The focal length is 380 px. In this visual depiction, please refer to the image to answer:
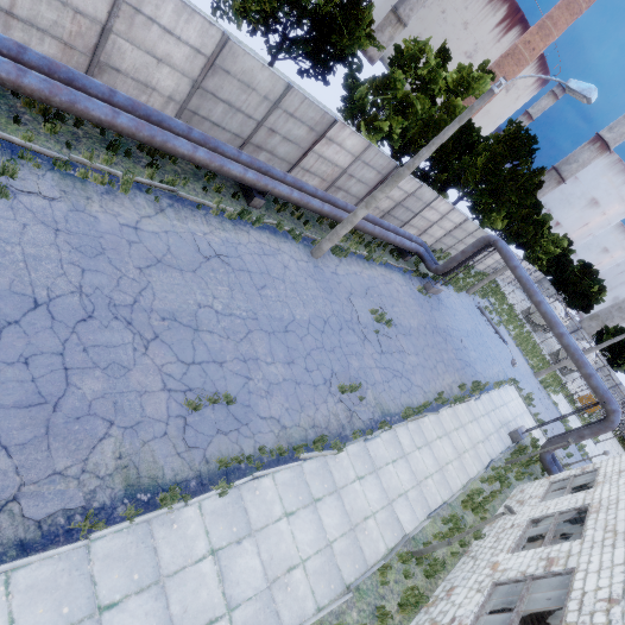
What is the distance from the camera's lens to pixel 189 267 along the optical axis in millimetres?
11022

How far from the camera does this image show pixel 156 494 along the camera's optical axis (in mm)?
7047

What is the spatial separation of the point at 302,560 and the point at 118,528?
13.5 ft

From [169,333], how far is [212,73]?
9509mm

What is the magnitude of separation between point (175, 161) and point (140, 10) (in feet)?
13.0

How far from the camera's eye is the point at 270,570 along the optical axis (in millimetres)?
7659

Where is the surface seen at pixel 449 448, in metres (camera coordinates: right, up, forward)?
(5.79, -5.75, 15.61)

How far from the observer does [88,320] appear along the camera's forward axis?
8098 millimetres

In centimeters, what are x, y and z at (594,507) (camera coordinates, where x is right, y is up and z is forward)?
(876, -607, 1129)

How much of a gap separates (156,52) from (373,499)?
15136 millimetres

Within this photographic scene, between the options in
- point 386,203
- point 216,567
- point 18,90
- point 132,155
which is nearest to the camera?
point 216,567

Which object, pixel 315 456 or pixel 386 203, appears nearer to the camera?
pixel 315 456

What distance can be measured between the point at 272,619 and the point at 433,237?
1126 inches

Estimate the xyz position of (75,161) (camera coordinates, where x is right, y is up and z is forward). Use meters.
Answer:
(-6.19, 3.94, 10.32)

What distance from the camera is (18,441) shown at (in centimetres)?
615

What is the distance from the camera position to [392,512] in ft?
36.4

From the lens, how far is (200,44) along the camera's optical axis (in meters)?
12.6

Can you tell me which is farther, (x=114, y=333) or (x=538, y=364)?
(x=538, y=364)

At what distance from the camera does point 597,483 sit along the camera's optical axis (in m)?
13.4

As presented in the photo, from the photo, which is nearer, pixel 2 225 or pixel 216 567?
pixel 216 567

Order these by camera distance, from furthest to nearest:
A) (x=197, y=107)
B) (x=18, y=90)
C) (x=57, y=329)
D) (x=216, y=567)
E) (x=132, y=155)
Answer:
(x=197, y=107) → (x=132, y=155) → (x=18, y=90) → (x=57, y=329) → (x=216, y=567)

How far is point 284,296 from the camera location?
13483mm

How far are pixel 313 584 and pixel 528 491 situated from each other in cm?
1284
